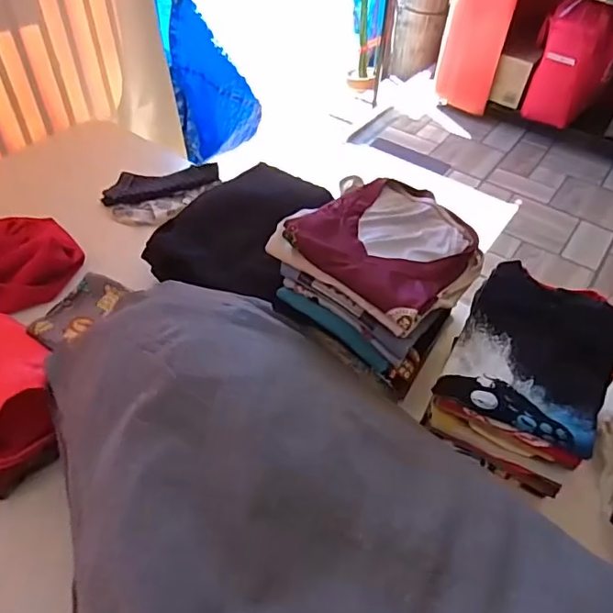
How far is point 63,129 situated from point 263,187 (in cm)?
64.2

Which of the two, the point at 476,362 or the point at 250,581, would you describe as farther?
the point at 476,362

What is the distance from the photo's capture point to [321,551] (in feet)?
1.472

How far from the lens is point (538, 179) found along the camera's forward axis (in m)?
2.387

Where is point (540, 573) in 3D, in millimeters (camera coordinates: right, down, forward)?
(210, 240, 466)

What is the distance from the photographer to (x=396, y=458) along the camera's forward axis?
0.528m

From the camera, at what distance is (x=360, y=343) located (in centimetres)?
66.7

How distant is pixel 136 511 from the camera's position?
44.3 cm

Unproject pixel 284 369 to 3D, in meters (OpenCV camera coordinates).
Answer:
(-0.024, 0.069, 0.572)

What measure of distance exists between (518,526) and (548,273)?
66.73 inches

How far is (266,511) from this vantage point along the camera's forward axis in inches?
18.19

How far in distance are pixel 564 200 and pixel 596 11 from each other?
850 millimetres

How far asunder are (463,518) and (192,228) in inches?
23.74

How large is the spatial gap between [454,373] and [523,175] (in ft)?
6.883

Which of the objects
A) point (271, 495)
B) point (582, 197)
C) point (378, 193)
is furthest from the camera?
point (582, 197)

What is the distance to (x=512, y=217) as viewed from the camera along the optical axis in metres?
2.198

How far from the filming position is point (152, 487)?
1.507 ft

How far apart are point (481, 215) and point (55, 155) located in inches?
66.75

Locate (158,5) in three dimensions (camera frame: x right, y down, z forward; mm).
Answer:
(-374, -760, 1311)

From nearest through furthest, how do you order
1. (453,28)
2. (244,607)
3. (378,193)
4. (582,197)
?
1. (244,607)
2. (378,193)
3. (582,197)
4. (453,28)

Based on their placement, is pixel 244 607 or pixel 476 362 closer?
pixel 244 607

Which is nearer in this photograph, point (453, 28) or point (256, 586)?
point (256, 586)

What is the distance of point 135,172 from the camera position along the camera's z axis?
3.615ft
